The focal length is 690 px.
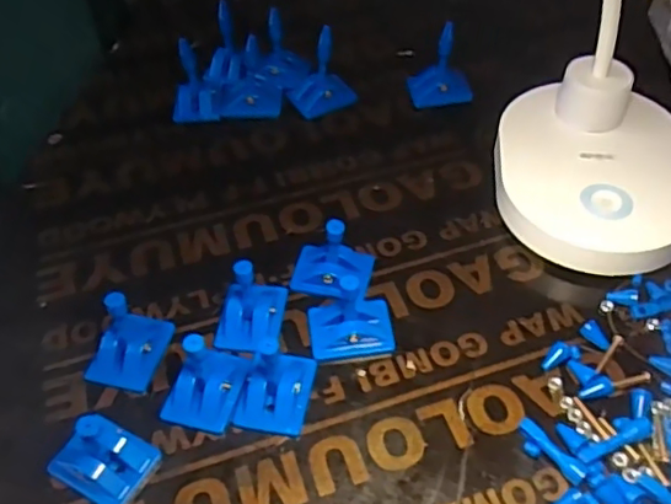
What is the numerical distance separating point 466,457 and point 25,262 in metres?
0.285

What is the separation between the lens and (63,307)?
40.4 cm

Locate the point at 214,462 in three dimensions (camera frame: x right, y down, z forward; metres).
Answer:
(-0.058, 0.102, 0.335)

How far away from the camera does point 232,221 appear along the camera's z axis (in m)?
0.443

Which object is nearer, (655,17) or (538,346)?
(538,346)

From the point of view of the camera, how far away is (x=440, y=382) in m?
0.360

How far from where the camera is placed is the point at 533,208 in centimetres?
40.9

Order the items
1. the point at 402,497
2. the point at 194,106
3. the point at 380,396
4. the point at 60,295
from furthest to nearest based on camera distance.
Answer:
the point at 194,106 → the point at 60,295 → the point at 380,396 → the point at 402,497

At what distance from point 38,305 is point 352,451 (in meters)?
0.206

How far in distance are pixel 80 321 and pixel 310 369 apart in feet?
0.447

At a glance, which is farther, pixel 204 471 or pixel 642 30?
pixel 642 30

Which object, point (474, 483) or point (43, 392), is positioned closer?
point (474, 483)

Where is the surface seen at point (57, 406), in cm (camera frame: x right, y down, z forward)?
(-14.4, 8.0, 35.9)

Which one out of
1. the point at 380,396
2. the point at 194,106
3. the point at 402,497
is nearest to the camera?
the point at 402,497

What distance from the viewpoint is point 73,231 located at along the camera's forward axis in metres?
0.452

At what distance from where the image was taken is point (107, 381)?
0.363 m

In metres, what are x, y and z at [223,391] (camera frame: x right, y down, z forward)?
(-0.057, 0.070, 0.350)

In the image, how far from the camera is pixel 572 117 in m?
0.452

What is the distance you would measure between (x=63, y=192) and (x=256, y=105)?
0.489ft

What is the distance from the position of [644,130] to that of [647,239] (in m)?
0.093

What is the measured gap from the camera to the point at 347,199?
0.453 meters

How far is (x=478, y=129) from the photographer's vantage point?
49.3 centimetres

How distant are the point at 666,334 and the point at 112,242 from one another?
0.327 meters
